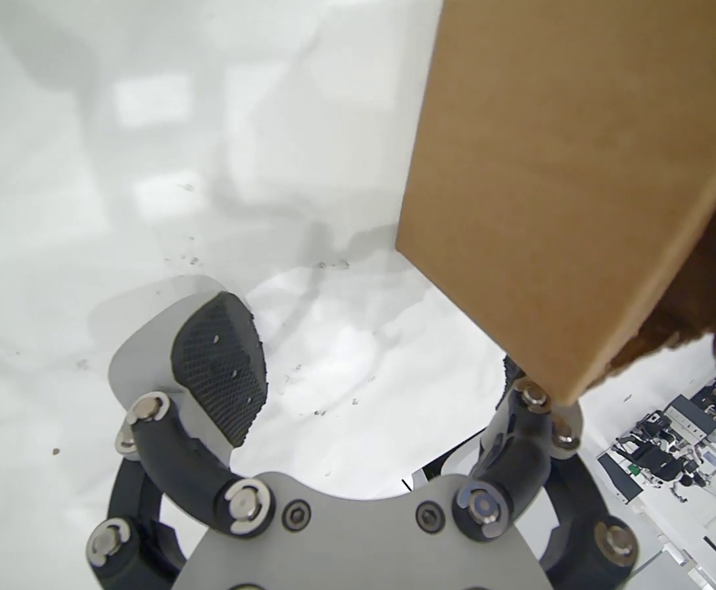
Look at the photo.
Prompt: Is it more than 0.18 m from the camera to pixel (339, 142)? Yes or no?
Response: No

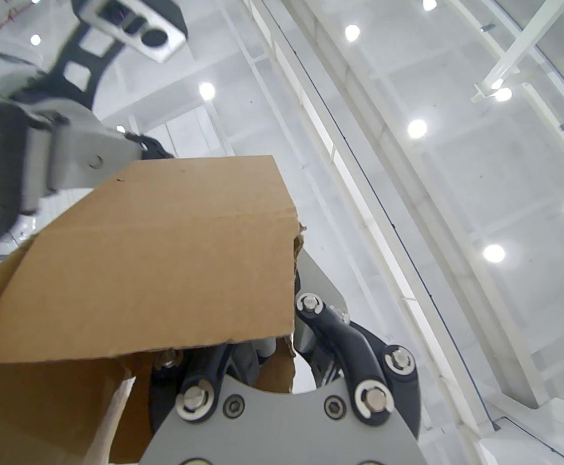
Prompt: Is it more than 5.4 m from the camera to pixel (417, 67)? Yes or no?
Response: No

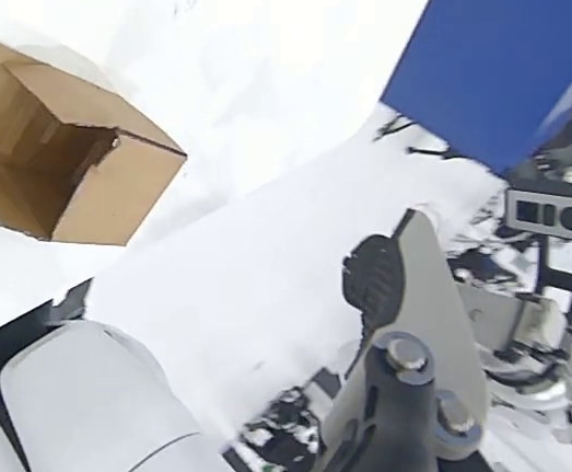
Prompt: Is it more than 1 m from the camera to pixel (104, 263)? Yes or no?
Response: No

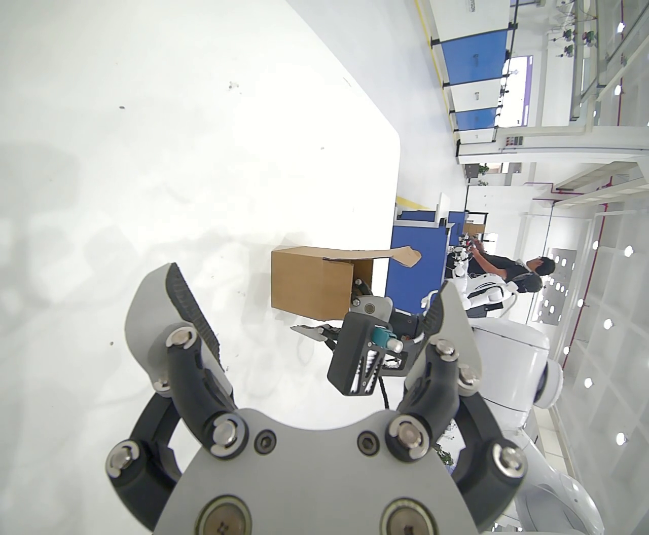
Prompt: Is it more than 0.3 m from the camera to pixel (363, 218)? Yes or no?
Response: Yes

